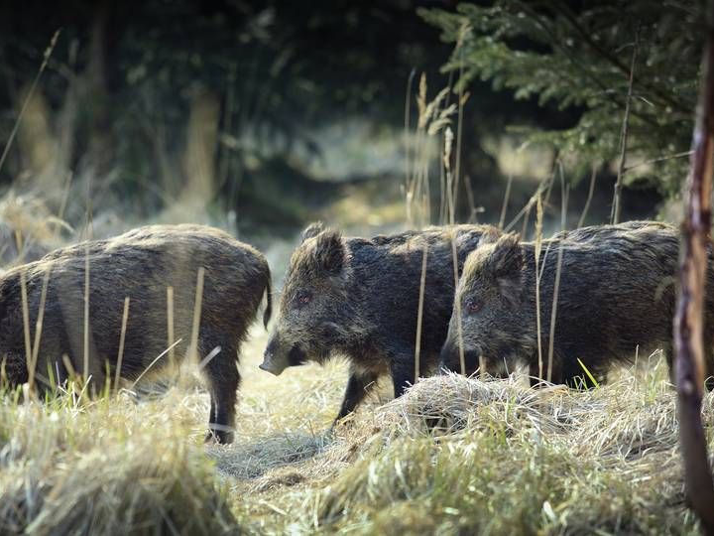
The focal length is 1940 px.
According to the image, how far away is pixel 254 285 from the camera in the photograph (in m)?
10.5

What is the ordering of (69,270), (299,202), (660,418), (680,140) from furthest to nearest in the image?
(299,202) > (680,140) > (69,270) > (660,418)

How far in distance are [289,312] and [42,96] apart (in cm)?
1190

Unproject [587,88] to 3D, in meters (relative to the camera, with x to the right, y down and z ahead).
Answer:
(1.53, -1.19, 12.94)

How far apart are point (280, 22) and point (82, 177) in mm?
2763

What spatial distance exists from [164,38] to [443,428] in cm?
1351

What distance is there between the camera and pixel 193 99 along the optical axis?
22180 millimetres

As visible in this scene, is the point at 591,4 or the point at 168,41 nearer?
the point at 591,4

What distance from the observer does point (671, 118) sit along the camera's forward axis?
498 inches

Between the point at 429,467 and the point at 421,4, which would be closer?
the point at 429,467

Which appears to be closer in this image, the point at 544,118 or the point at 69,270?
the point at 69,270

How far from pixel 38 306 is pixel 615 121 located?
4.54m

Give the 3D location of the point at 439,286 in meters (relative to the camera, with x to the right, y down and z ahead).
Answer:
(0.46, 0.10, 10.69)

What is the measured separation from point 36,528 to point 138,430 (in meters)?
0.87

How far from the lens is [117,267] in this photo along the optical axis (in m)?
10.2

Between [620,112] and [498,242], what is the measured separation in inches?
121

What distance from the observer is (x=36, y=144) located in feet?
68.9

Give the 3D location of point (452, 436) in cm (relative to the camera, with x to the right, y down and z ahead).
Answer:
(39, 68, 787)

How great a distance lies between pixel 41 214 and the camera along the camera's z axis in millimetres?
17277

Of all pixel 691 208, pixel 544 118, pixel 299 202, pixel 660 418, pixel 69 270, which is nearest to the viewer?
pixel 691 208

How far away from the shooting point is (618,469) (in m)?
7.79

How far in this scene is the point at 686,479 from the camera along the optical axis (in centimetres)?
616

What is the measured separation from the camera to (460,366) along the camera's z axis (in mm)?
10133
